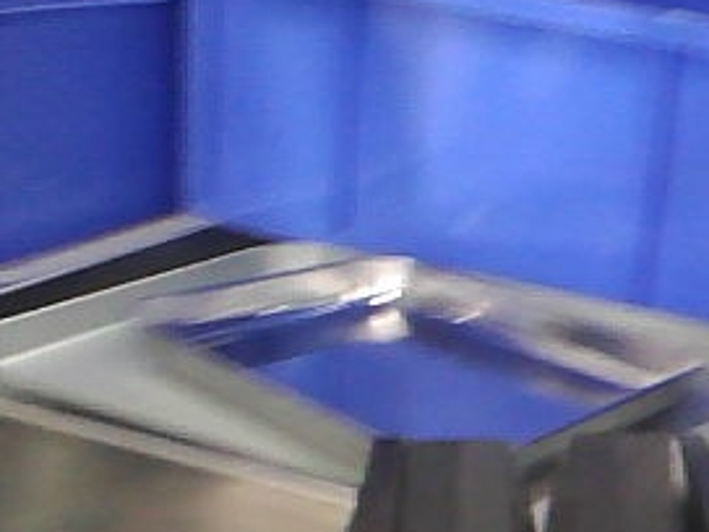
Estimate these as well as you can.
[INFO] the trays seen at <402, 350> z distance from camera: 0.659m
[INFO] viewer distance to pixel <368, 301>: 0.725m
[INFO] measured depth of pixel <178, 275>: 0.749m
